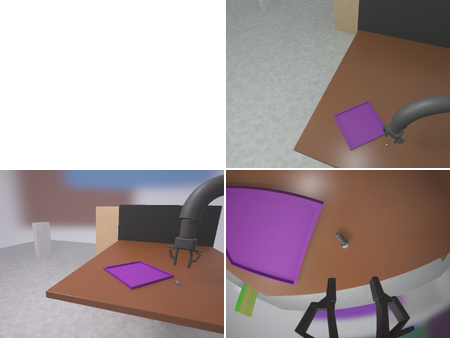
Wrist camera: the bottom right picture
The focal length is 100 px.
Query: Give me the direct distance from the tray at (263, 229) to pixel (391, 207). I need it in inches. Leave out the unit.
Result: 9.0
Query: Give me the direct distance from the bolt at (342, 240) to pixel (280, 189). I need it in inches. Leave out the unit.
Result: 5.0
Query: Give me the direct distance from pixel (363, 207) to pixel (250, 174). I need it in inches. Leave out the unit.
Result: 7.2
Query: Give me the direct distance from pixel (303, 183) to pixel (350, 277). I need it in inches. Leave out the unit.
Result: 10.1
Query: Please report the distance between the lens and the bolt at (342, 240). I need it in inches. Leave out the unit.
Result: 6.6
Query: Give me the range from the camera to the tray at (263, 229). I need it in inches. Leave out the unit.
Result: 5.6
